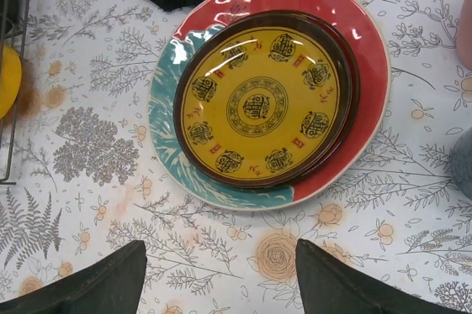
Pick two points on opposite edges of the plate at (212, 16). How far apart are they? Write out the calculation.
Real size: about 20.9 cm
Opposite edges: (149, 105), (385, 105)
Apparent size = 385 - 149 = 236 px
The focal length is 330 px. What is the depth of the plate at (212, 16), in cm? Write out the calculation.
Depth = focal length * real size / apparent size = 330 * 20.9 / 236 = 29.2 cm
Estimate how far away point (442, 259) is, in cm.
24.4
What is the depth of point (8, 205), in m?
0.407
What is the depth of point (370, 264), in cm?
26.0
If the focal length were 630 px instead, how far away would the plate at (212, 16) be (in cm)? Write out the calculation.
Depth = focal length * real size / apparent size = 630 * 20.9 / 236 = 55.8 cm
